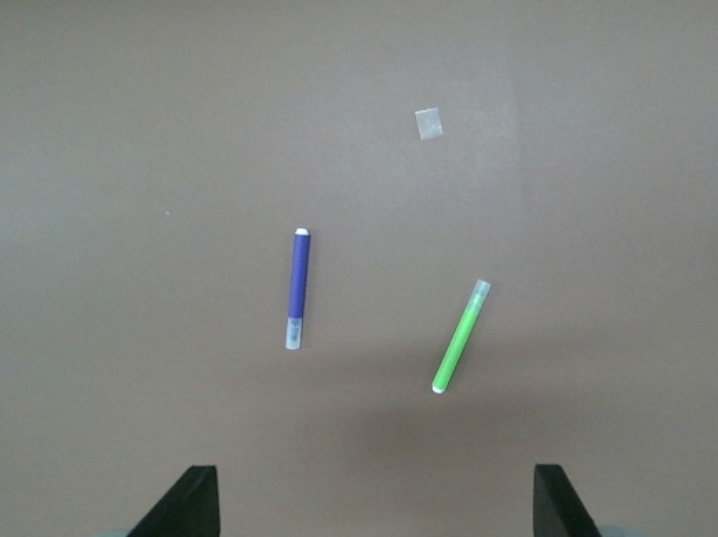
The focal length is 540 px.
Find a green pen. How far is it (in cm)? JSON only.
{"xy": [463, 332], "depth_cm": 57.6}
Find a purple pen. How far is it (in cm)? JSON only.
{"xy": [301, 238], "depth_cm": 57.7}
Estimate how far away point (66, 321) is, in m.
0.609
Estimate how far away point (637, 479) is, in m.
0.589
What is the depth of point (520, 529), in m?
0.602
